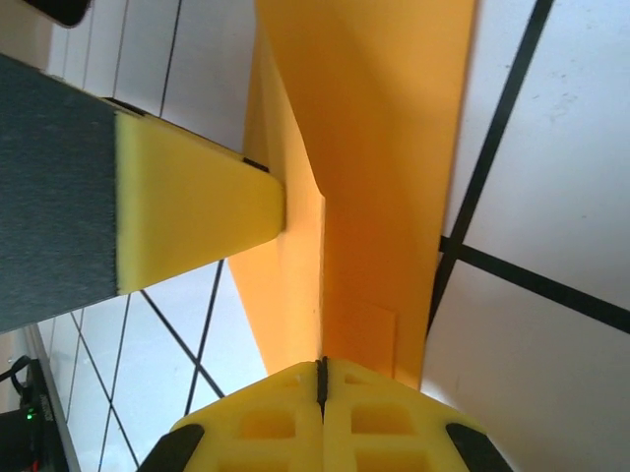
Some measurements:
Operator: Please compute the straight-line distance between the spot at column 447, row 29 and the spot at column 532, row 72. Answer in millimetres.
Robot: Somewhere around 25 mm.
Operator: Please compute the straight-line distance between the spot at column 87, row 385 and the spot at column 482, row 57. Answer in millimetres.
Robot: Somewhere around 369 mm.
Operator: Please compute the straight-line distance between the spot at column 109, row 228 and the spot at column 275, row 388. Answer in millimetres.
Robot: Somewhere around 45 mm.
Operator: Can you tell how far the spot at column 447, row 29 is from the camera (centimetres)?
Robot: 9.7 cm from the camera.
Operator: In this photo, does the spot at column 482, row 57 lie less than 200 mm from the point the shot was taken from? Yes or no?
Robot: Yes.
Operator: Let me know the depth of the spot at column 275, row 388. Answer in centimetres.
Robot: 7.6 cm.
